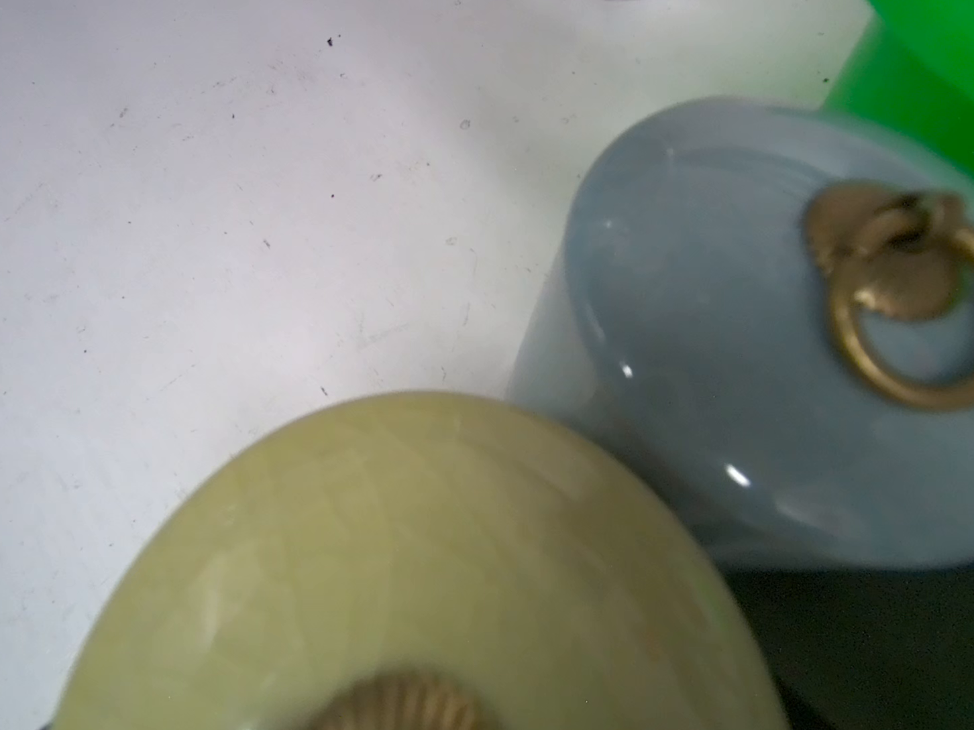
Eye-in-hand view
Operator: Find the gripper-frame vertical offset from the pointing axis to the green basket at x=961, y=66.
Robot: 3.8 inches up
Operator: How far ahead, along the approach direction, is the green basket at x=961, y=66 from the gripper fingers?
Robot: approximately 1.6 inches
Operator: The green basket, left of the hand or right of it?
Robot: right
